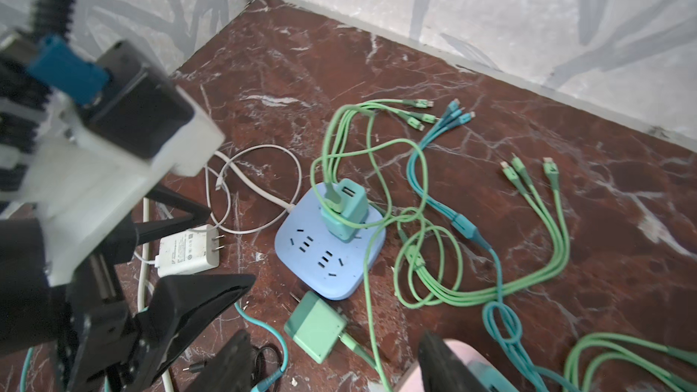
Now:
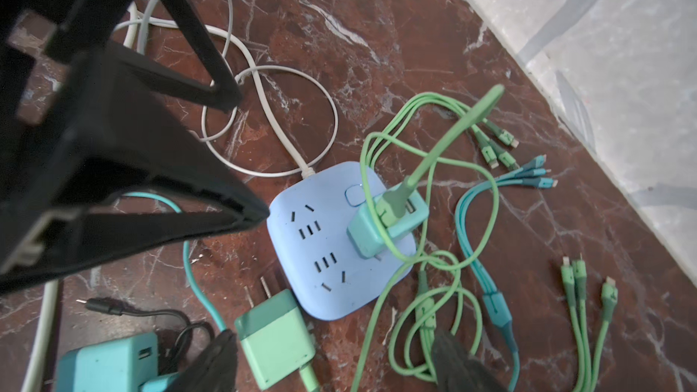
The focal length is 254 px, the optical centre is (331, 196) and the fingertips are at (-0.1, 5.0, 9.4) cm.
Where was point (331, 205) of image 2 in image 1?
[313, 220]
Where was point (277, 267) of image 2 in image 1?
[298, 281]
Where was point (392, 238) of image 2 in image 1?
[347, 218]
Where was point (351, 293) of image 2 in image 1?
[351, 270]
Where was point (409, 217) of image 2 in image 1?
[352, 199]
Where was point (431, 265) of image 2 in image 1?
[403, 222]
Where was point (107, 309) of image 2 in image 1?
[203, 366]
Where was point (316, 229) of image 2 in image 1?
[310, 241]
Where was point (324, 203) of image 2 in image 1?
[308, 221]
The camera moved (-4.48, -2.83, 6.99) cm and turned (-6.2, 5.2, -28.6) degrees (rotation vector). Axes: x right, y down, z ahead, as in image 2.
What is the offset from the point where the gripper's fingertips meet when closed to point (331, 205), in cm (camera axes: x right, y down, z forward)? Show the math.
In image 1: (313, 220)
Lens distortion: small
Without the rotation = (313, 220) rotated by (6.2, -5.2, 28.6) degrees = (288, 176)
Disparity in x = 288 - 331 = -43 px
Pixels from centre = 288 - 331 = -43 px
Depth = (focal length * move right - pixels from centre * move ahead) / disparity = (254 * (-4.48) - (-43) * 6.99) / (-43) = (-1137.92 - (-300.57)) / (-43) = -837.35 / (-43) = 19.5 cm
Right of the camera = (x - centre x) * depth / focal length = (331 - 331) * 19.5 / 254 = 0.0 cm
Down from the camera = (y - centre y) * depth / focal length = (205 - 196) * 19.5 / 254 = 0.7 cm
Offset = (right, down, depth) - fingertips = (0.0, 0.7, 19.5) - (-0.1, 5.0, 9.4) = (0.1, -4.3, 10.1) cm
Between the fingers? no
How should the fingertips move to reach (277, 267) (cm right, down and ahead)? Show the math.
In image 1: (298, 281)
Lens distortion: small
Without the rotation = (298, 281) rotated by (6.2, -5.2, 28.6) degrees = (246, 223)
Disparity in y = 223 - 267 = -44 px
Pixels from centre = 223 - 196 = 27 px
Depth = (focal length * move down - pixels from centre * move ahead) / disparity = (254 * (-2.83) - 27 * 6.99) / (-44) = (-718.82 - 188.73) / (-44) = -907.55 / (-44) = 20.6 cm
Right of the camera ≈ -4.4 cm
Down from the camera ≈ 5.4 cm
Offset = (right, down, depth) - fingertips = (-4.4, 5.4, 20.6) - (-0.1, 5.0, 9.4) = (-4.3, 0.4, 11.2) cm
Between the fingers? no
